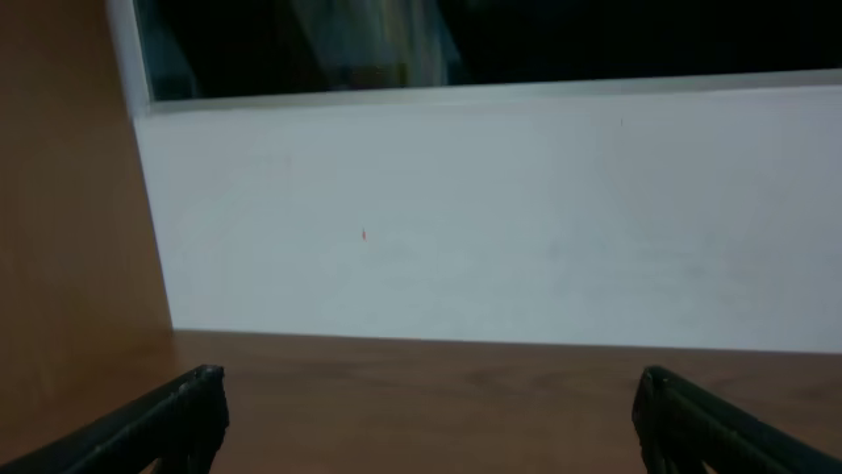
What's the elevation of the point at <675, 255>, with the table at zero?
0.140 metres

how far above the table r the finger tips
0.261 metres

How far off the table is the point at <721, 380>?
0.000 metres

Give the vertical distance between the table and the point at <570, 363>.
0.000 metres

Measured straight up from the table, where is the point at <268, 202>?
0.215 metres

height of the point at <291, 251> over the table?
0.138 metres

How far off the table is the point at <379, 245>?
0.150 metres

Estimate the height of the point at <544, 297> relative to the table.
0.073 metres

